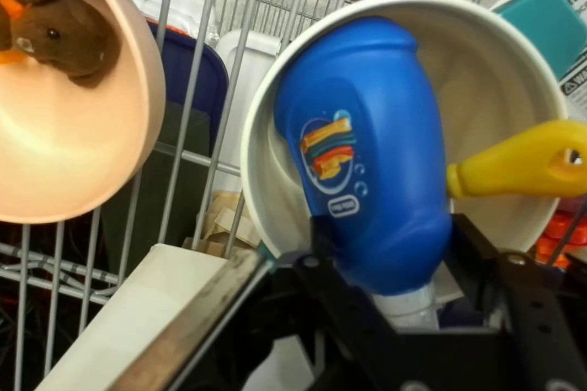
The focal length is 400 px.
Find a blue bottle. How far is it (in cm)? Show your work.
Location: (356, 111)
Endpoints: (328, 33), (416, 289)
Span in the image = √((416 − 328)² + (289 − 33)²) = 271 px
True span ≈ 10.0 cm
Depth = focal length × true span / span in the image = 400 × 10.0 / 271 = 14.8 cm
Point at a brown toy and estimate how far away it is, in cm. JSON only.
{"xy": [57, 31], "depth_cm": 16.7}
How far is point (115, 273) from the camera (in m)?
0.27
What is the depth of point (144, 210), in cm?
24.9
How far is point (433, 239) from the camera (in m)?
0.15
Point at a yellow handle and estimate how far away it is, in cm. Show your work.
Location: (523, 167)
Endpoints: (527, 130), (528, 194)
Span in the image = √((528 − 527)² + (194 − 130)²) = 64 px
True span ≈ 2.4 cm
Depth = focal length × true span / span in the image = 400 × 2.4 / 64 = 15.0 cm
